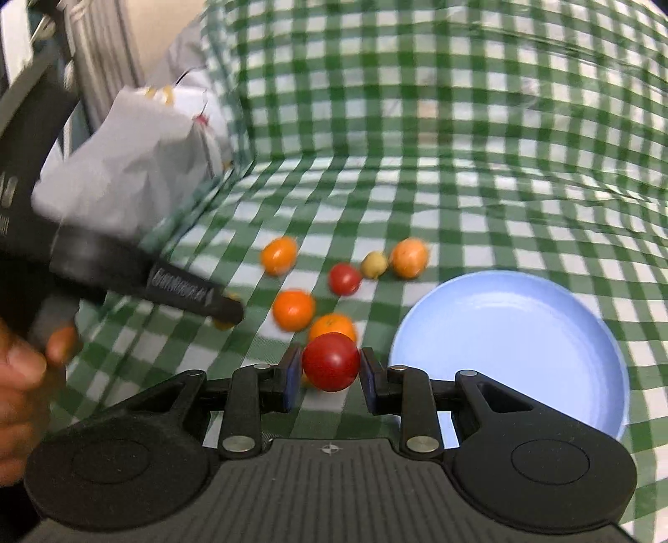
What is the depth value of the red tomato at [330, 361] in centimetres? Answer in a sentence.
The red tomato at [330, 361] is at a depth of 12.7 centimeters.
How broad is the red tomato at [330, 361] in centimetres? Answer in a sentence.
Measured across, the red tomato at [330, 361] comes to 2.5 centimeters.
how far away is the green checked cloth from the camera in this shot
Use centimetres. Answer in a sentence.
The picture puts the green checked cloth at a depth of 43.9 centimeters.
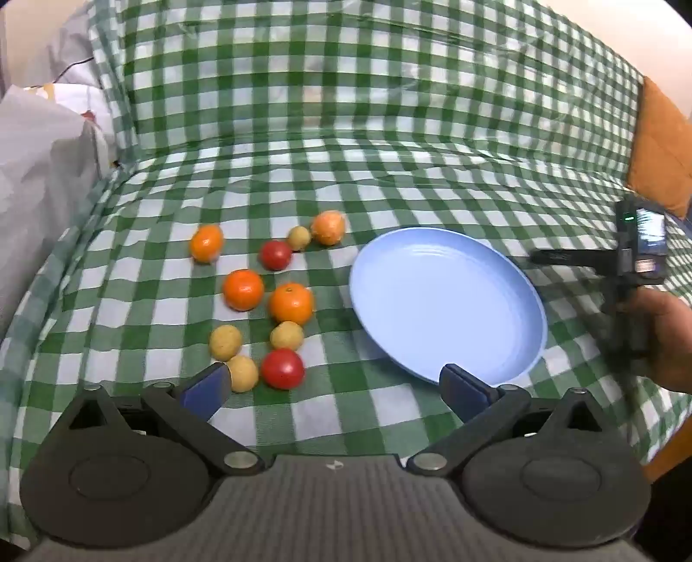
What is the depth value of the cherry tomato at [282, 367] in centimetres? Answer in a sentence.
The cherry tomato at [282, 367] is at a depth of 21.4 centimeters.
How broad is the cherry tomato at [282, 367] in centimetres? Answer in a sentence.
Measured across, the cherry tomato at [282, 367] comes to 3.1 centimeters.
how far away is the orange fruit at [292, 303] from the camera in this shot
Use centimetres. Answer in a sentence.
The picture puts the orange fruit at [292, 303] at a depth of 25.4 centimeters.
